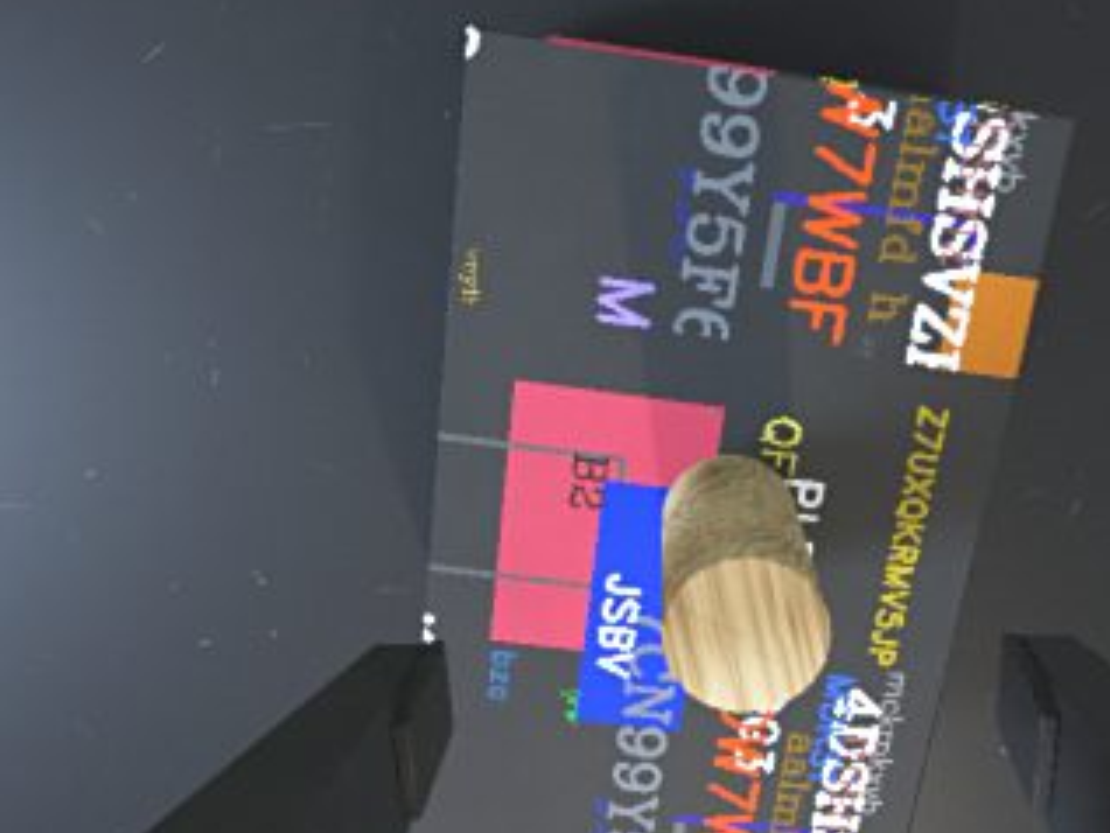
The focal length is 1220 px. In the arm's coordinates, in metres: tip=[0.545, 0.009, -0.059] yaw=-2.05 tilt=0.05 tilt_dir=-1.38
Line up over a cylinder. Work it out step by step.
Cylinder: pixel (740, 586)
Spot straight below the gripper: (720, 655)
Gap right in the picture ≈ 0.003 m
Gap up in the picture ≈ 0.011 m
Picture right, in the arm's axes = (cos(yaw), sin(yaw)) = (cos(-2.05), sin(-2.05)) = (-0.461, -0.887)
Picture up, in the arm's axes = (-sin(yaw), cos(yaw)) = (0.887, -0.461)
Move = gap right × picture right + gap up × picture up = 0.003 × (-0.461, -0.887) + 0.011 × (0.887, -0.461) = (0.008, -0.008) m
New position = tip + move = (0.545, 0.009) + (0.008, -0.008) = (0.553, 0.001) m
Length of the move = √(0.008² + (-0.008)²) = 0.011 m
Lined up before the move (within 0.02 m)? 0.011 < 0.02, so yes
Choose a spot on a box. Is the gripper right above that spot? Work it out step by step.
Box: pixel (656, 355)
Spot straight below the gripper: (720, 655)
Gap right in the picture ≈ -0.008 m
Gap up in the picture ≈ 0.033 m
Picture right, in the arm's axes = (cos(yaw), sin(yaw)) = (cos(-2.05), sin(-2.05)) = (-0.461, -0.887)
Picture up, in the arm's axes = (-sin(yaw), cos(yaw)) = (0.887, -0.461)
Move = gap right × picture right + gap up × picture up = -0.008 × (-0.461, -0.887) + 0.033 × (0.887, -0.461) = (0.033, -0.008) m
New position = tip + move = (0.545, 0.009) + (0.033, -0.008) = (0.578, 0.001) m
Length of the move = √(0.033² + (-0.008)²) = 0.034 m
Lined up (within 0.02 m)? 0.034 ≥ 0.02, so no
